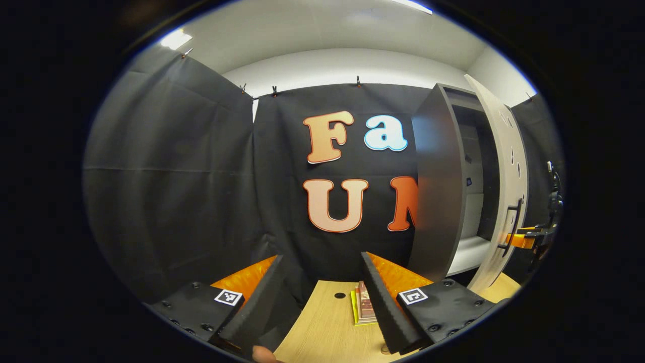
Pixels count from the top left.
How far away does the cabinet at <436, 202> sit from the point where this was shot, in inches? Approximately 17.8in.
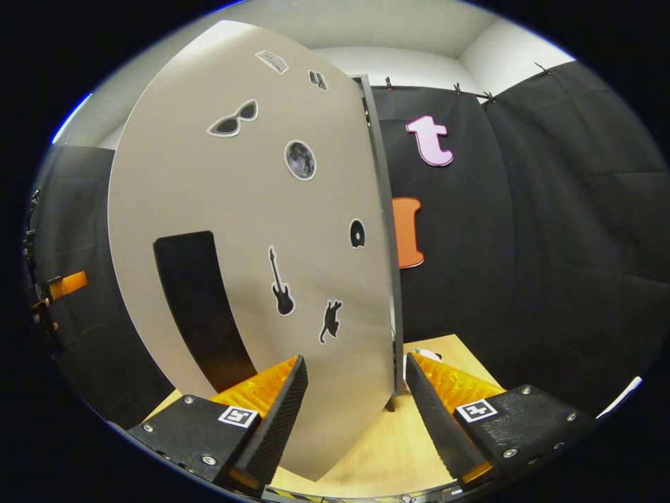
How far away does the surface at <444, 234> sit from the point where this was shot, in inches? Approximately 9.7in.
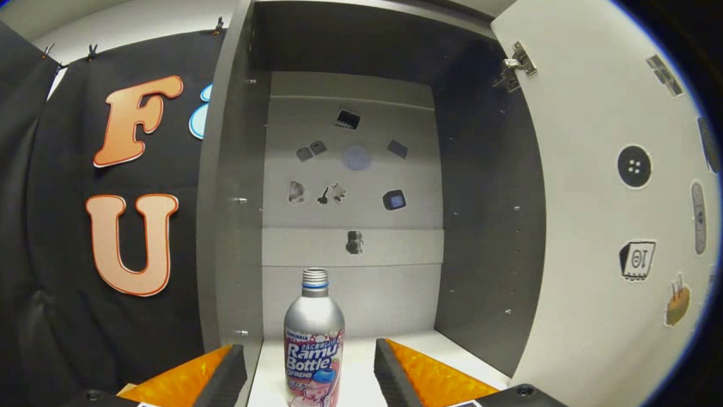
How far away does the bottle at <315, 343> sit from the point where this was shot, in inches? Approximately 9.5in.
